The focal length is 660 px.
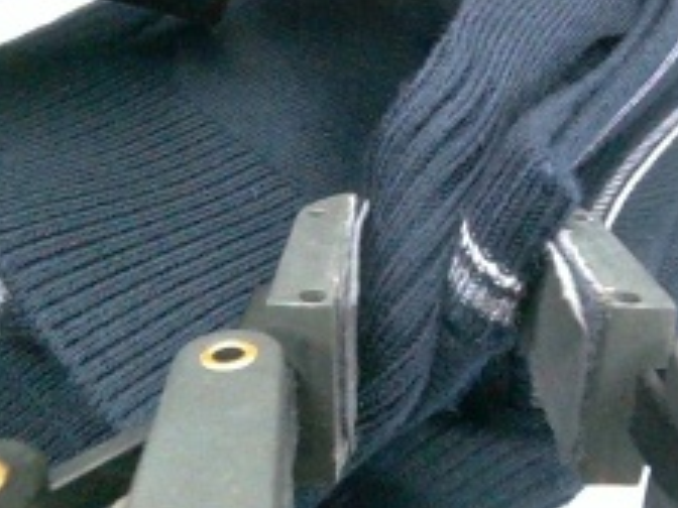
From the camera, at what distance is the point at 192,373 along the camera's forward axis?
0.068m

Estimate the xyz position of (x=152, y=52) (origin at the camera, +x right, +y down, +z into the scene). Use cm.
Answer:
(-5.4, -5.9, 19.6)

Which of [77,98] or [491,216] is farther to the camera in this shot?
[77,98]

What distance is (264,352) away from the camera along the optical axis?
0.072m

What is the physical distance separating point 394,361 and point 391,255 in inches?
0.64

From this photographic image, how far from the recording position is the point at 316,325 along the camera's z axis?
0.252ft

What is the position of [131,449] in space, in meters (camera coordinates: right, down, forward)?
(-0.021, 0.019, 0.068)

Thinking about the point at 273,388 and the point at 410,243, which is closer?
the point at 273,388

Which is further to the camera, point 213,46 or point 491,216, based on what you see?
point 213,46

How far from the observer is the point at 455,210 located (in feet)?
0.334

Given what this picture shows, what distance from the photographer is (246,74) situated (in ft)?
0.637

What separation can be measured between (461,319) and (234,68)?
0.127 meters

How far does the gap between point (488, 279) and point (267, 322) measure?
3.5cm

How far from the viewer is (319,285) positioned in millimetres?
81

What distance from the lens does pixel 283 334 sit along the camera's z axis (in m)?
0.077

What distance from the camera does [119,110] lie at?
0.595 ft
